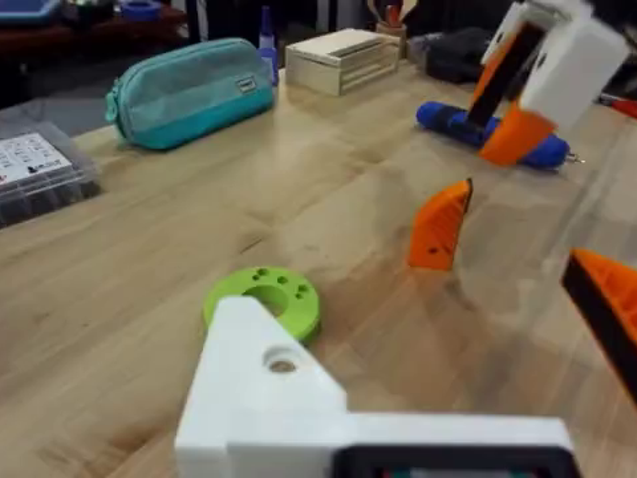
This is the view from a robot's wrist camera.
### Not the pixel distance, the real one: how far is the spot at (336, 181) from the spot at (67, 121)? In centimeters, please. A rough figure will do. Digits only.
113

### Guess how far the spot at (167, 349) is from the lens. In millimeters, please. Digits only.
360

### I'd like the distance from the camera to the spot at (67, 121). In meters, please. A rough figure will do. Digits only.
1.39

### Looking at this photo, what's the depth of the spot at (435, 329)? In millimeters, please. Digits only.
385

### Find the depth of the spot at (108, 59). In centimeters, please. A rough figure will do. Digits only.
168

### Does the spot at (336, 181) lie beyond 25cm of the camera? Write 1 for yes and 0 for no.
1

